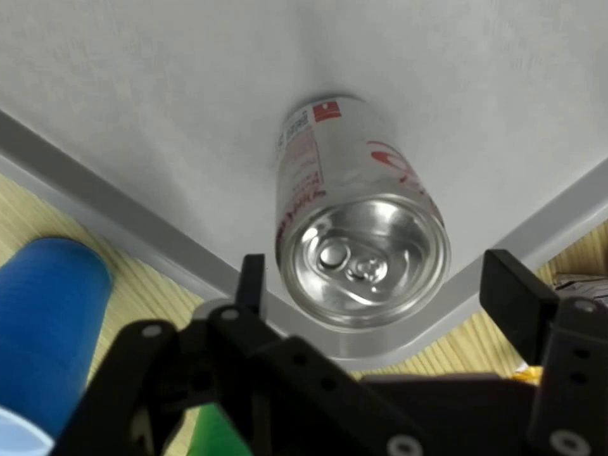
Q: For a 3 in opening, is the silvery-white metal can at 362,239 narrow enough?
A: Yes
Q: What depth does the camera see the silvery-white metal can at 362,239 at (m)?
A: 0.143 m
